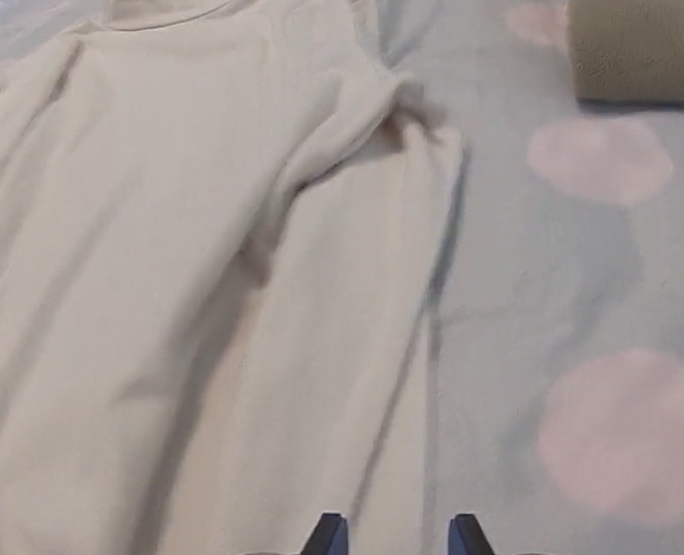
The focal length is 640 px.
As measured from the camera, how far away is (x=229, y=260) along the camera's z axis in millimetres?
275

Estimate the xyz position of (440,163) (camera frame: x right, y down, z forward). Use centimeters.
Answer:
(4.5, -5.4, 29.4)

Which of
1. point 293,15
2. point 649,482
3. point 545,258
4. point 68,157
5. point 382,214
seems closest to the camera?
point 649,482

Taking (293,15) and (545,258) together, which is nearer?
(545,258)

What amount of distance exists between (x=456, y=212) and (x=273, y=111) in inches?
5.33

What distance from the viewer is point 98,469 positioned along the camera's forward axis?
0.718 ft

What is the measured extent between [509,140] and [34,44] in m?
0.486

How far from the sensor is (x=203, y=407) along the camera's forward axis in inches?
9.01

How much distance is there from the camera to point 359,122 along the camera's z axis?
32.3 cm

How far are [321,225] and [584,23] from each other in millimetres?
181

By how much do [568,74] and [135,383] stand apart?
278 mm

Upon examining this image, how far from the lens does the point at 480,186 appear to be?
281 millimetres

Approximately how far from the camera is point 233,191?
1.013 feet

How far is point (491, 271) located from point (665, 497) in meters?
0.110

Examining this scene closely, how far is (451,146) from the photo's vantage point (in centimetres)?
30.1

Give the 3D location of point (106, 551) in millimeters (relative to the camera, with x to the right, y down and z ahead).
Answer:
(-84, 91, 196)

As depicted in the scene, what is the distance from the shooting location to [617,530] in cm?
16.9

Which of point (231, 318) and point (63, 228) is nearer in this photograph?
point (231, 318)

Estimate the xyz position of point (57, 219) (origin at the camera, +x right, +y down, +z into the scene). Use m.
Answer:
(-0.157, -0.036, 0.329)

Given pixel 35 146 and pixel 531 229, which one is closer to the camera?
pixel 531 229

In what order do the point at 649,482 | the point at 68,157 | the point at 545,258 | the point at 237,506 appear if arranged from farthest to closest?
the point at 68,157
the point at 545,258
the point at 237,506
the point at 649,482

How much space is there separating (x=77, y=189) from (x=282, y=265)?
6.17 inches

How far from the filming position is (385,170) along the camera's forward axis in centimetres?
29.6
